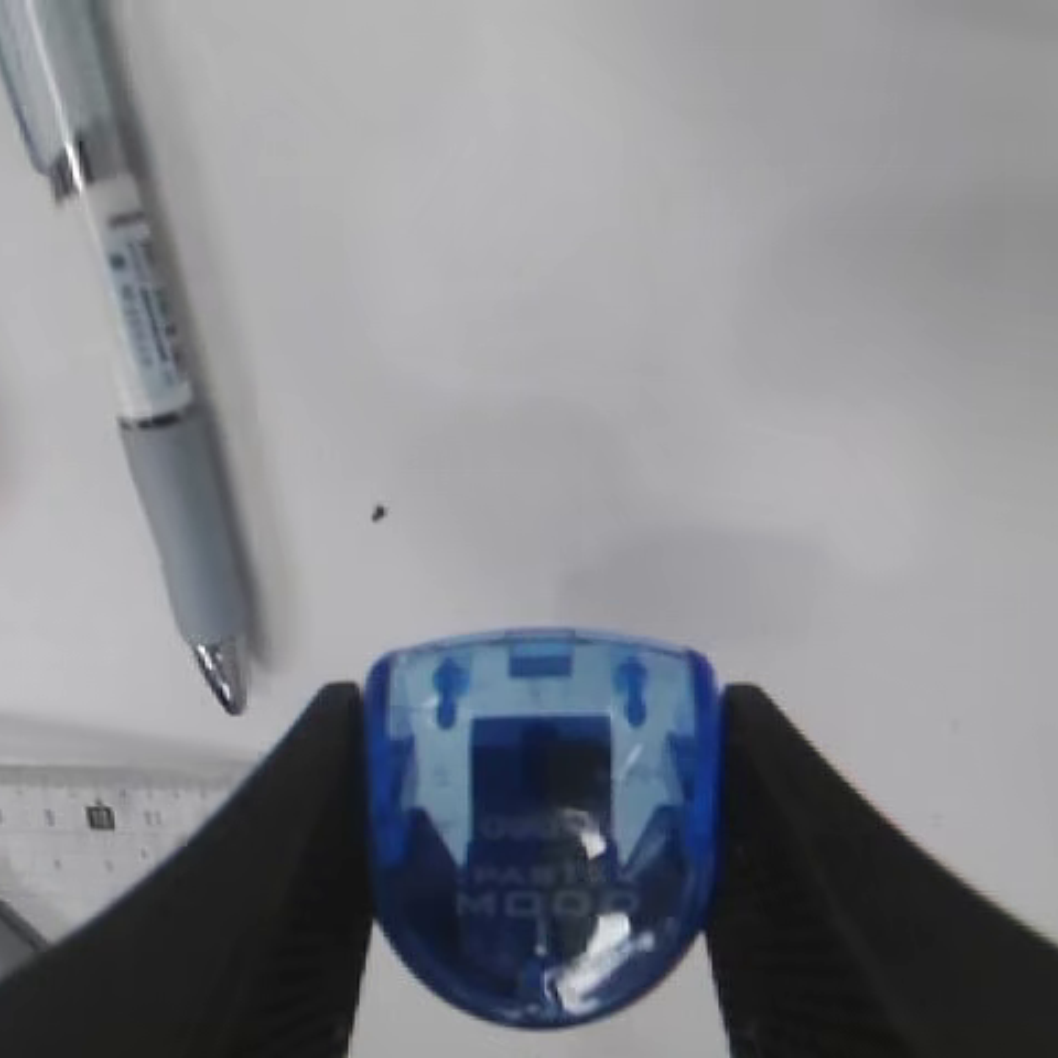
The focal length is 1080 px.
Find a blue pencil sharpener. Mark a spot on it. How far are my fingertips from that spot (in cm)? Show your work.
Where the fingertips would meet: pixel (534, 714), depth ≈ 12.1 cm
Blue pencil sharpener: pixel (541, 829), depth ≈ 10.5 cm
Forward = object depth - fingertip depth = 10.5 - 12.1 = -1.6 cm
Right of the fingertips ≈ 0.1 cm
Down from the fingertips ≈ 0.8 cm
Total distance = √(forward² + right² + down²) = √((-1.6)² + 0.1² + 0.8²) = 1.8 cm
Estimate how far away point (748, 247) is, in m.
0.149
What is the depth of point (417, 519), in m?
0.176
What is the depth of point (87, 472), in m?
0.181
